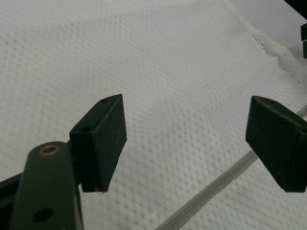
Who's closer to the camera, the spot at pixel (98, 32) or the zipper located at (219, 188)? The zipper located at (219, 188).
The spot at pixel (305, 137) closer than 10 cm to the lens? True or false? True.
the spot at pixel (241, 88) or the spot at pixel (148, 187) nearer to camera The spot at pixel (148, 187).
